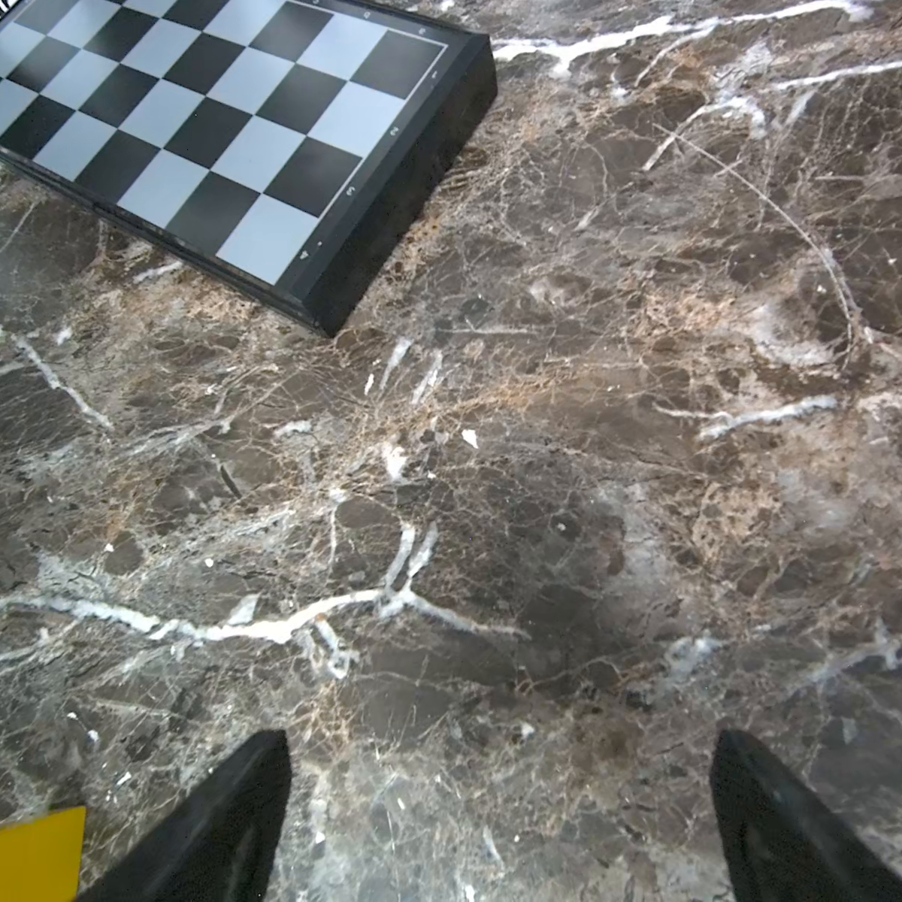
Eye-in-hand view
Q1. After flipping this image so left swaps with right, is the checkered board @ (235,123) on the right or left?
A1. right

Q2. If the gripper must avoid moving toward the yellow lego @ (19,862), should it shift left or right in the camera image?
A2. right

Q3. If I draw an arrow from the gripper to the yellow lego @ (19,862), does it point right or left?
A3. left

